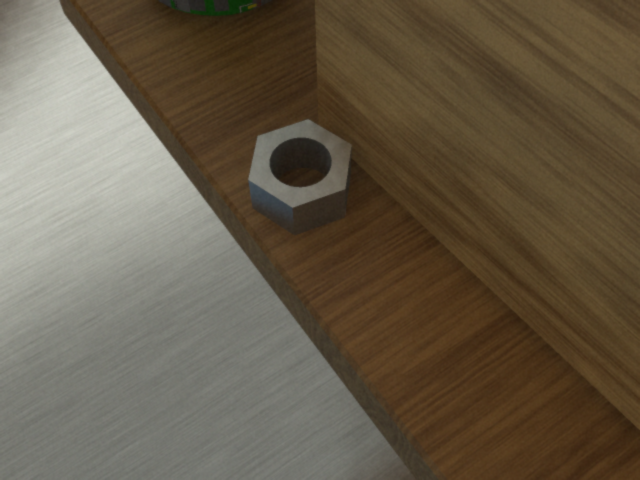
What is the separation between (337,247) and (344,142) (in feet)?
0.140

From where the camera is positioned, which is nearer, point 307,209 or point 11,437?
point 307,209

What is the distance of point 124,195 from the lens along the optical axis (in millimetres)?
1209

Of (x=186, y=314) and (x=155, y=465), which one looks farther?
(x=186, y=314)

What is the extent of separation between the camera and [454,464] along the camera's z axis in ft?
0.958

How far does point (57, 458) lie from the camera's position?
1.007 m

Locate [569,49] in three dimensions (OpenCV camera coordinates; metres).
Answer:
(0.064, -0.049, 0.216)

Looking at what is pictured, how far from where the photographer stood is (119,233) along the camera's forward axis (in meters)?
1.175

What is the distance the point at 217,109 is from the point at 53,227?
0.867 meters

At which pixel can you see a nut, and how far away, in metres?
(294,155), 0.353 metres

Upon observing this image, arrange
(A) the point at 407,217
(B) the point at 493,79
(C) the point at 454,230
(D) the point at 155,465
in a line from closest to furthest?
1. (B) the point at 493,79
2. (C) the point at 454,230
3. (A) the point at 407,217
4. (D) the point at 155,465

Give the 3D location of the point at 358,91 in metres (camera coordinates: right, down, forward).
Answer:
(0.015, -0.056, 0.321)

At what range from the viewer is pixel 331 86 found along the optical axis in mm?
337

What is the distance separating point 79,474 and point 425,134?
82.9cm

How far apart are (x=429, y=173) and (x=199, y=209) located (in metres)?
0.906

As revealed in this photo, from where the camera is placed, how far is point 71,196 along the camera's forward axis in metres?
1.209

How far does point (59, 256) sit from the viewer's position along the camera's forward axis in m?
1.156

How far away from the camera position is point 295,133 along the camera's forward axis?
34.5 cm
